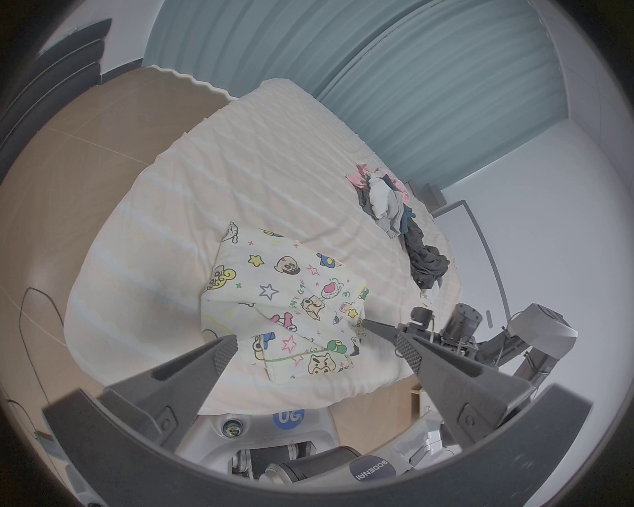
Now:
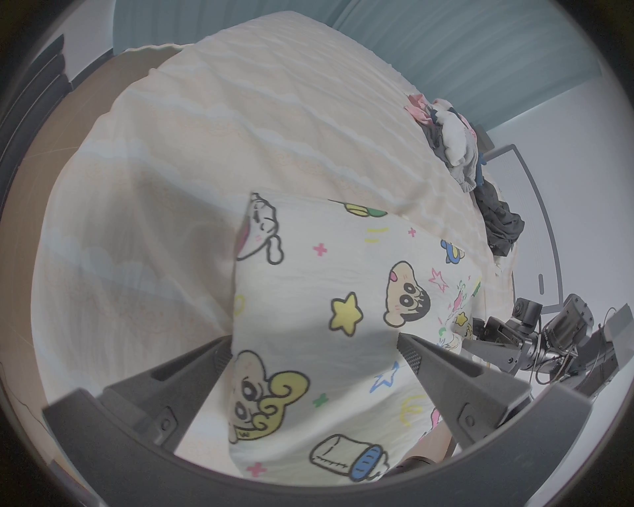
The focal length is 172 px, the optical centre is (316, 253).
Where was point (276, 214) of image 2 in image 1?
[238, 230]
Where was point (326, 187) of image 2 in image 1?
[263, 224]
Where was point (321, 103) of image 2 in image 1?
[275, 179]
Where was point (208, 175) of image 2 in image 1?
[215, 211]
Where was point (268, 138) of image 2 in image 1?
[242, 198]
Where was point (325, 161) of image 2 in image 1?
[267, 212]
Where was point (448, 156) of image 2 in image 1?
[373, 211]
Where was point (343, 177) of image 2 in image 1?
[274, 221]
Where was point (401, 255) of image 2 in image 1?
[287, 253]
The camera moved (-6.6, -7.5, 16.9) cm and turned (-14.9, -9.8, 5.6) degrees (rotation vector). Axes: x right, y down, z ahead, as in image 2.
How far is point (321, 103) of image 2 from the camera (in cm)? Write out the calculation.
In image 1: (275, 179)
Lens distortion: too large to triangulate
Estimated depth ≈ 18.0 cm
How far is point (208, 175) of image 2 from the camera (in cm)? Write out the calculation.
In image 1: (215, 211)
Lens distortion: too large to triangulate
Estimated depth ≈ 10.0 cm
